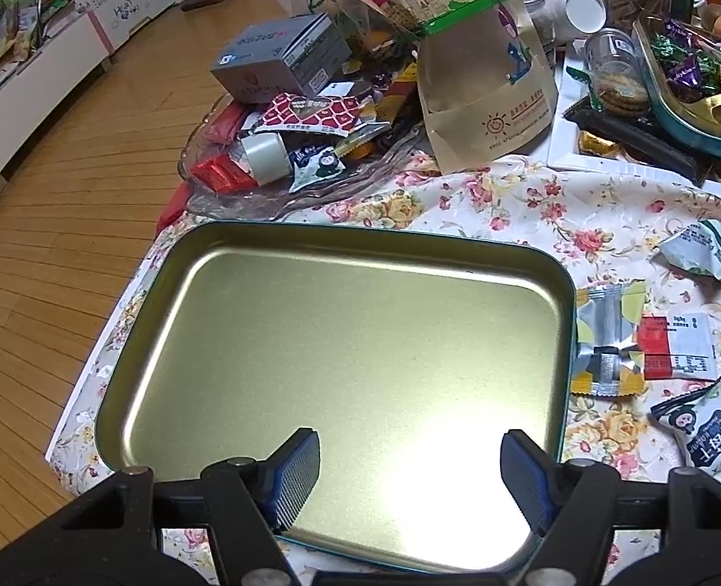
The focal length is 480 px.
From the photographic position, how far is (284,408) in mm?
307

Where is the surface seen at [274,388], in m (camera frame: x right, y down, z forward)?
(-0.058, 0.063, 0.317)

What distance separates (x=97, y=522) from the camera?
2.94 inches

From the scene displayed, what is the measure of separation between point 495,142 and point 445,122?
46mm

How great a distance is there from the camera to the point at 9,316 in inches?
37.43

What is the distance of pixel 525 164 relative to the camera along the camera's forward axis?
36.6 centimetres

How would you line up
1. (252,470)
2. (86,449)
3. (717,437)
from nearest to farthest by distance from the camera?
(252,470) → (717,437) → (86,449)

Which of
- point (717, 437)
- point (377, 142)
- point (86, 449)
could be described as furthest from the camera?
point (377, 142)

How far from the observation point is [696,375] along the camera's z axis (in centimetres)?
24.4

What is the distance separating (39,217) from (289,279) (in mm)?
1202

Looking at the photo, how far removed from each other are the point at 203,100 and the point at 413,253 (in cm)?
115.3

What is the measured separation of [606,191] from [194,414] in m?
0.340

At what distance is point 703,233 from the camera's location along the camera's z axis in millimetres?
268

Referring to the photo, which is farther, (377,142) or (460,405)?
(377,142)

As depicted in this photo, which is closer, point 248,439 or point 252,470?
point 252,470

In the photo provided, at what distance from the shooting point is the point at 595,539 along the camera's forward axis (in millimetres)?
63

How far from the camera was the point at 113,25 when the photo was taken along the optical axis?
1767mm

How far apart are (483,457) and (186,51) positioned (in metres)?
1.784

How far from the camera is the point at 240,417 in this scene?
12.26 inches

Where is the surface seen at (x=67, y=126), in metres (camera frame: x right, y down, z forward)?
(-1.099, -0.627, 1.485)

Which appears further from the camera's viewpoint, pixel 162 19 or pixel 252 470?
pixel 162 19

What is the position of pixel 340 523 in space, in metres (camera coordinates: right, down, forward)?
(-0.014, 0.132, 0.257)

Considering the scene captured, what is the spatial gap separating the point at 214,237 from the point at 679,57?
430mm
